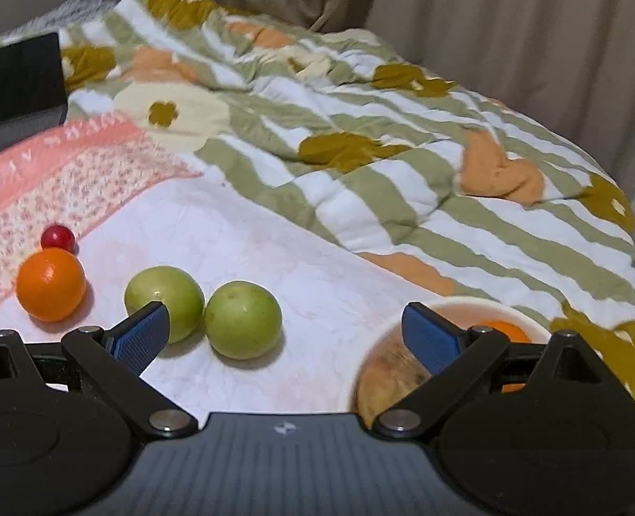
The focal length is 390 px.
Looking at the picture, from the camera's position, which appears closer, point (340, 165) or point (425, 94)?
point (340, 165)

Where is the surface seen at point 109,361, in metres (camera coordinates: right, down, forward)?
(-0.044, 0.024, 0.075)

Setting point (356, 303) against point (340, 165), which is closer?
point (356, 303)

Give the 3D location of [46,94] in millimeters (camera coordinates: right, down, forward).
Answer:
(-667, -389, 738)

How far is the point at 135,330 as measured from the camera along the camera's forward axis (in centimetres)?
10.2

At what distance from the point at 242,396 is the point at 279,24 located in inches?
51.56

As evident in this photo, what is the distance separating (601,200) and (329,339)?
2.891 ft

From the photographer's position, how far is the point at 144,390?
0.221ft

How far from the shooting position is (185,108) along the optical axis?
748mm

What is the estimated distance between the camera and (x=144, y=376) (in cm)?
24.6

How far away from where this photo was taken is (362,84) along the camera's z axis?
1.004 metres

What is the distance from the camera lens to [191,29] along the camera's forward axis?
91.2cm

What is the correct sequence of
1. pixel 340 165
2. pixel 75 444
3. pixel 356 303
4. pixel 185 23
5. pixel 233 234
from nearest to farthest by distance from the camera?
1. pixel 75 444
2. pixel 356 303
3. pixel 233 234
4. pixel 340 165
5. pixel 185 23

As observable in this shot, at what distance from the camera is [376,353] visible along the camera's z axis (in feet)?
0.827

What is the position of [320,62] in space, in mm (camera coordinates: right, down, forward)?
(15, -537, 991)

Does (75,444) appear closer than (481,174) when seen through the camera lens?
Yes

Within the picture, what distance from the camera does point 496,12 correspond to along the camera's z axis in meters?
0.979

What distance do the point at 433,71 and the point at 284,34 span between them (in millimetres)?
563

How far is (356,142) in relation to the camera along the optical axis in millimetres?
745

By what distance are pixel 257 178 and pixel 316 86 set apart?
1.355ft

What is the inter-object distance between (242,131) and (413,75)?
2.017ft

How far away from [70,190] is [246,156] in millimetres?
403

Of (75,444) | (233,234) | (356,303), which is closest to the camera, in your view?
(75,444)
